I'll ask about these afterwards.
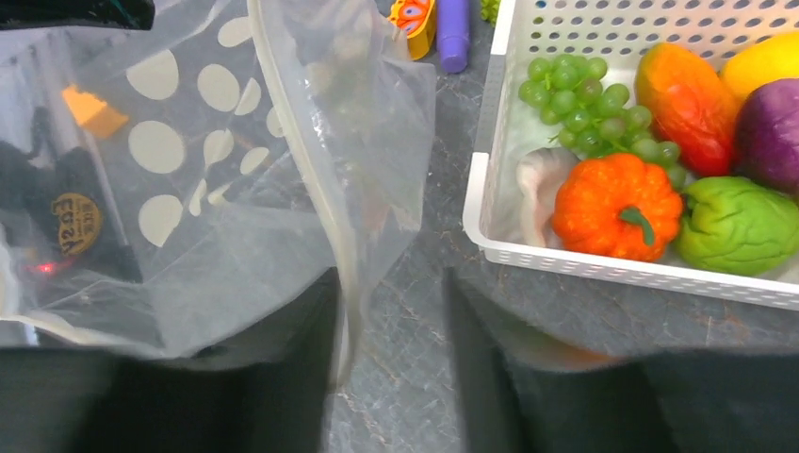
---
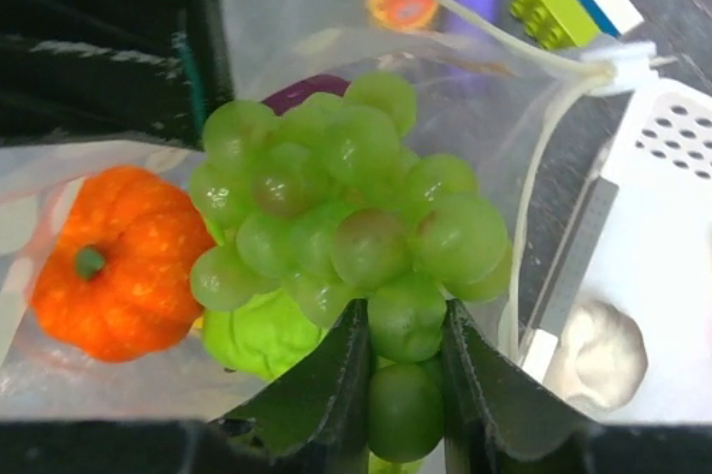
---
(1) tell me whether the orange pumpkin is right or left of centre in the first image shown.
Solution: right
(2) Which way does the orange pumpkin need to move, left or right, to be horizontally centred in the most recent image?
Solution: right
